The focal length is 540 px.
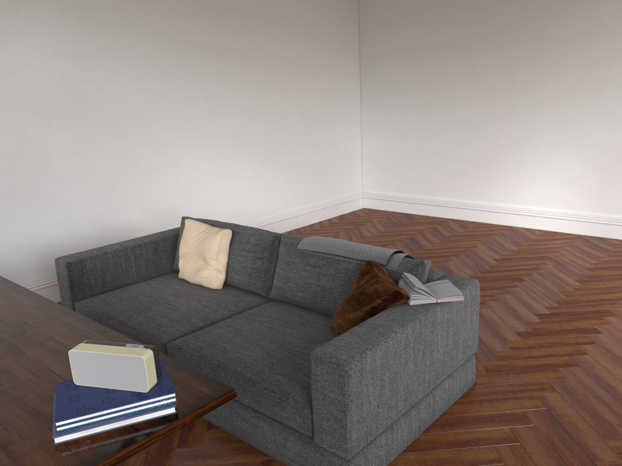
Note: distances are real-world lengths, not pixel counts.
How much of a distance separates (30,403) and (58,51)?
12.1 feet

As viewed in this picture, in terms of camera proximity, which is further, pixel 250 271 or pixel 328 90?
pixel 328 90

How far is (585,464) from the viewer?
8.04 feet

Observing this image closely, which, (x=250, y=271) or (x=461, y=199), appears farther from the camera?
(x=461, y=199)

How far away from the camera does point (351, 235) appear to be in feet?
21.6

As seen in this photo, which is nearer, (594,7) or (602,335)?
(602,335)

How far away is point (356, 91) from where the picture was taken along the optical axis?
760 centimetres

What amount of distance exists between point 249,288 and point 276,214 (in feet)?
10.2

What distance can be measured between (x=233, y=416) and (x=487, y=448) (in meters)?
1.26

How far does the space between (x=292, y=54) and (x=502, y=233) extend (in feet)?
10.9

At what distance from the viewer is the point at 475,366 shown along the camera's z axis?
3353 mm

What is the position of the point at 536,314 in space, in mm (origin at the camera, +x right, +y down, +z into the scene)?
(1703, 525, 4076)

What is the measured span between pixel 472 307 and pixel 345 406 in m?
1.13

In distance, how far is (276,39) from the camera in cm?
633

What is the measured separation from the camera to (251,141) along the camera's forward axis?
6265 mm

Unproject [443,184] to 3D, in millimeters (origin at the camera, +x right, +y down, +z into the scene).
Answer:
(1761, -805, 7144)

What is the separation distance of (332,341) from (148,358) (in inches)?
35.3

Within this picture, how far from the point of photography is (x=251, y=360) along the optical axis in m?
2.75

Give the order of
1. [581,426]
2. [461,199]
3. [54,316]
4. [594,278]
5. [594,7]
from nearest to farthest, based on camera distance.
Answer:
[54,316] → [581,426] → [594,278] → [594,7] → [461,199]

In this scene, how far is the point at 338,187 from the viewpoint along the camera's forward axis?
7.61 metres

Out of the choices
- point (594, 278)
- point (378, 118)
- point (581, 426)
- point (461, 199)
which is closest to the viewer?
point (581, 426)

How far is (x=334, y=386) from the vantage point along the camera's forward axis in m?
2.20

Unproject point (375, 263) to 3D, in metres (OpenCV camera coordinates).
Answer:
(0.36, 0.11, 3.00)
